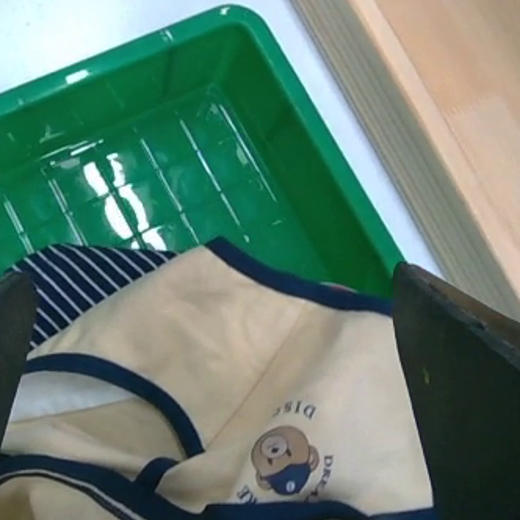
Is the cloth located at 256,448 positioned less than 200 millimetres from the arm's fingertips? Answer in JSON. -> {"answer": true}
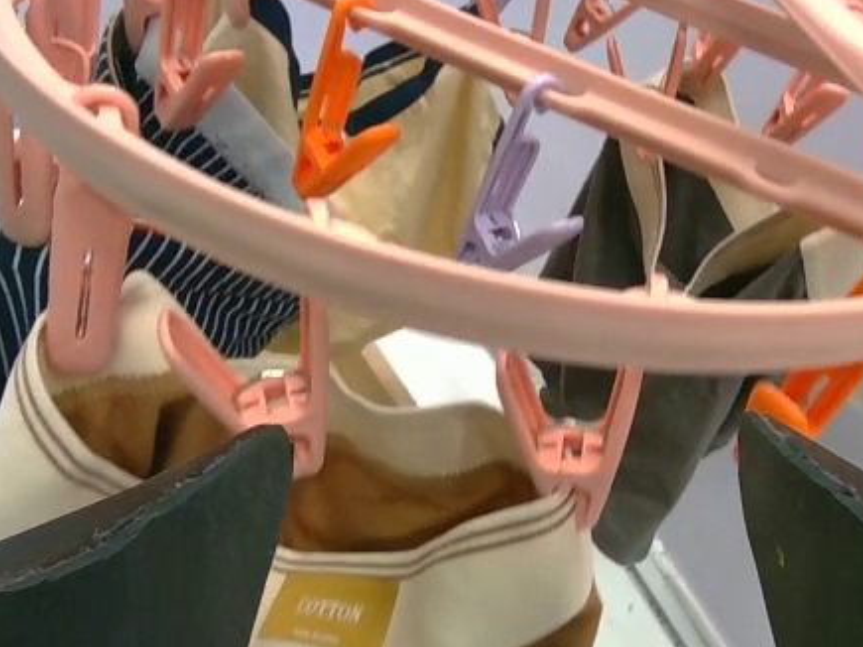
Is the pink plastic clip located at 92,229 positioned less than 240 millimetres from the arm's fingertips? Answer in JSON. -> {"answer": true}
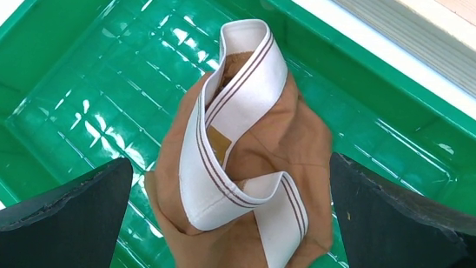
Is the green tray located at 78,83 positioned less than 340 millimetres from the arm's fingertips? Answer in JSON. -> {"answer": true}
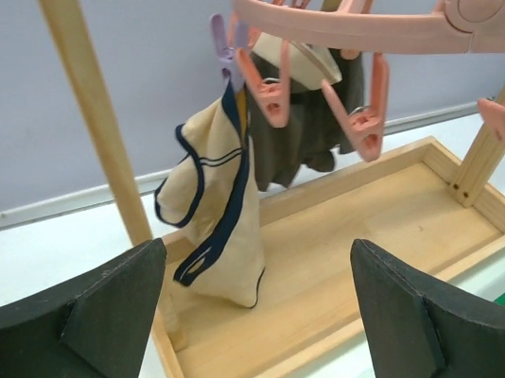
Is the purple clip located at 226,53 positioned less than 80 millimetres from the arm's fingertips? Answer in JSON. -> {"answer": false}
